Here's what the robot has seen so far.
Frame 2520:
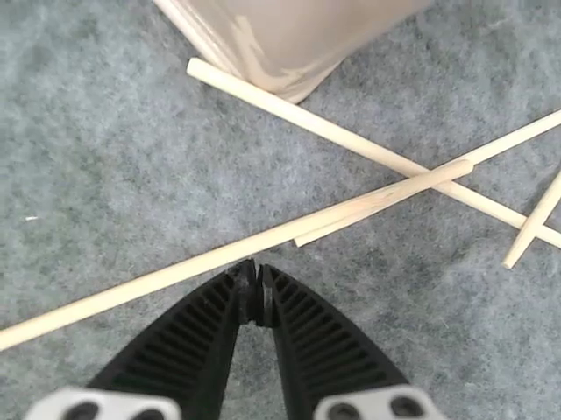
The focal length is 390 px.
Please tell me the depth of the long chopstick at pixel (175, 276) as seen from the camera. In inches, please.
5.2

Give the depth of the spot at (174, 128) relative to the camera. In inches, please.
5.2

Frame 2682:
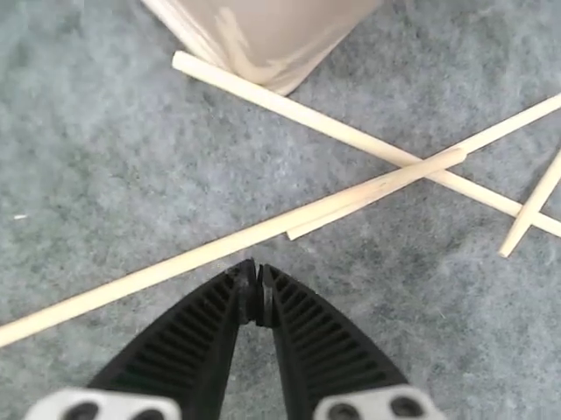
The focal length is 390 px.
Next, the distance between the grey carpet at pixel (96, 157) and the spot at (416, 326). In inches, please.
5.3

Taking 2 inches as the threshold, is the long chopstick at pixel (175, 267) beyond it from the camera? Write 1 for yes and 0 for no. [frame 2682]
1

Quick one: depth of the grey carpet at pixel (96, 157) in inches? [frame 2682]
5.0

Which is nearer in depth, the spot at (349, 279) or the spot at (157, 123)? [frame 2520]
spot at (157, 123)

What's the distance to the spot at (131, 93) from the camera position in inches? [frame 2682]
5.0

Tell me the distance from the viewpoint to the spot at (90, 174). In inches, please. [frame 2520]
5.0

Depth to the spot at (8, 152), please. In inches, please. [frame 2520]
4.7

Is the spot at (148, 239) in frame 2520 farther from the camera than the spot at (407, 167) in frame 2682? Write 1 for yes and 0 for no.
0

